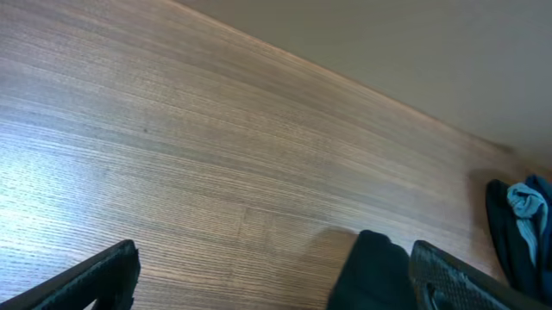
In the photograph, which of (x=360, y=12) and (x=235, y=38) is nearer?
(x=360, y=12)

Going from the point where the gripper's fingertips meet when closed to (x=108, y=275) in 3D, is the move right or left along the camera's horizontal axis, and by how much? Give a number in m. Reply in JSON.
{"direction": "left", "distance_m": 0.047}

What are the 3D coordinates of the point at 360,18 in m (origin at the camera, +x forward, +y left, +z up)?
(0.398, -0.120, 0.197)

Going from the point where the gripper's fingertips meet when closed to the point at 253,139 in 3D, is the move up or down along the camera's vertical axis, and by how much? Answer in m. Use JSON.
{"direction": "up", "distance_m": 0.057}

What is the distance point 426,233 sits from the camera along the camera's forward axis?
1.489 ft

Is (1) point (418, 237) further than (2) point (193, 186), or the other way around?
(1) point (418, 237)

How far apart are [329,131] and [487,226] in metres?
0.36

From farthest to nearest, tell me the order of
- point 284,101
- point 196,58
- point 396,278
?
point 284,101 → point 196,58 → point 396,278

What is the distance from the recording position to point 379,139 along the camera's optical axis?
19.26 inches

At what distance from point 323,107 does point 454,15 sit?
21.5 cm

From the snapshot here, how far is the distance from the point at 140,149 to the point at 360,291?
324mm

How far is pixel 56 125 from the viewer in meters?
0.30

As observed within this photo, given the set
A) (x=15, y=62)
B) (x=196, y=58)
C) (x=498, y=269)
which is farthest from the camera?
(x=498, y=269)

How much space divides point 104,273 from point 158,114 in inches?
12.11

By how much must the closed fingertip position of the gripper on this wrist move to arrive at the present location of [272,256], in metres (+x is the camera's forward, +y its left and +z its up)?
(0.250, 0.004, -0.091)

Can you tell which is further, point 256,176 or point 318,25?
point 318,25

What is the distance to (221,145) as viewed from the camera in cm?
37.2

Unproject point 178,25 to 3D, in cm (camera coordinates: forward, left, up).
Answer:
(41.4, 14.6, 19.4)

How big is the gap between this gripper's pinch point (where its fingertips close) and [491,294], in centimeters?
5.9

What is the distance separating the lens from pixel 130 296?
92 mm

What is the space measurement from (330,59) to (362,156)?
174mm

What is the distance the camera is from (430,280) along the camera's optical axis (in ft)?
0.27

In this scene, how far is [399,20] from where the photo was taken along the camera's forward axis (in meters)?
0.39

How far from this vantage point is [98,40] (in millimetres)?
359

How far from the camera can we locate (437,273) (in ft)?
0.26

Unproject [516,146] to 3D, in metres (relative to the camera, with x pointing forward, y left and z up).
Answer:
(0.622, -0.539, 0.020)

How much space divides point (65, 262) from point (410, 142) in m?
0.53
